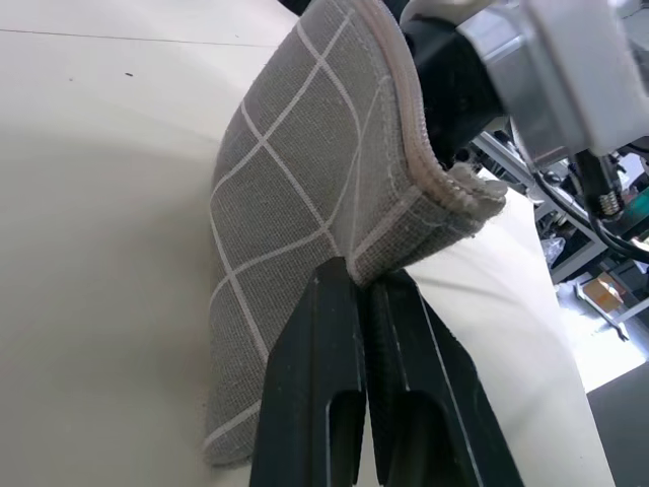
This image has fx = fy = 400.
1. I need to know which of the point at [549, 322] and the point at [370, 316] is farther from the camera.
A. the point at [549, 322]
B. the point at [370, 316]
A
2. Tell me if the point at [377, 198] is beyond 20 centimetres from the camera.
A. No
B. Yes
A
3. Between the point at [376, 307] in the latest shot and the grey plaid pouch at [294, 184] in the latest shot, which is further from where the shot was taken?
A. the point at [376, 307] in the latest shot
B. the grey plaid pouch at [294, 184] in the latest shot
B
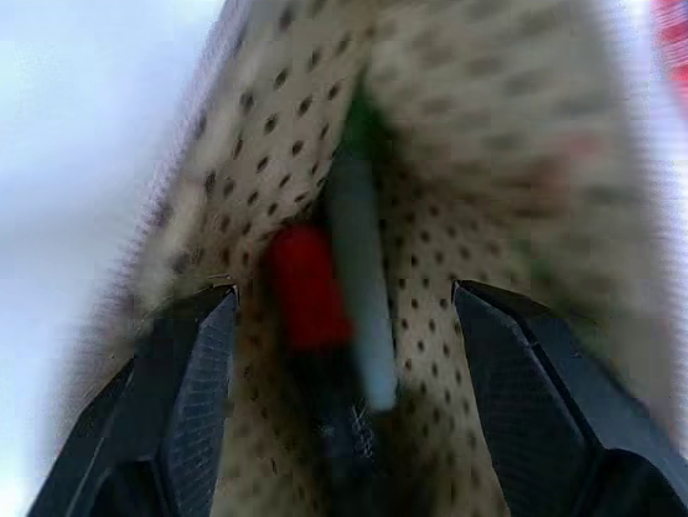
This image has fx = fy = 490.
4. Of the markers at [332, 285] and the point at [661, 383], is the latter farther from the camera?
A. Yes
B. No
B
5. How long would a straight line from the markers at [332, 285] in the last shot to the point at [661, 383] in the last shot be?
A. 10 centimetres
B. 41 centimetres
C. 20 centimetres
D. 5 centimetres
A
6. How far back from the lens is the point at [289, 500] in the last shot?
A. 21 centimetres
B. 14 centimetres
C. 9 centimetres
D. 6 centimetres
B
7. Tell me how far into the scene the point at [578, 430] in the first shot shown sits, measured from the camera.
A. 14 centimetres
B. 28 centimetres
B
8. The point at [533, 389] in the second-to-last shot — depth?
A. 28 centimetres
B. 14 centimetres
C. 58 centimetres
A
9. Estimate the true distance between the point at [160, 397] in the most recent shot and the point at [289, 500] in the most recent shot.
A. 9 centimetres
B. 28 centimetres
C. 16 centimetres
A
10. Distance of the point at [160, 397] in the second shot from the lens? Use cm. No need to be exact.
6 centimetres
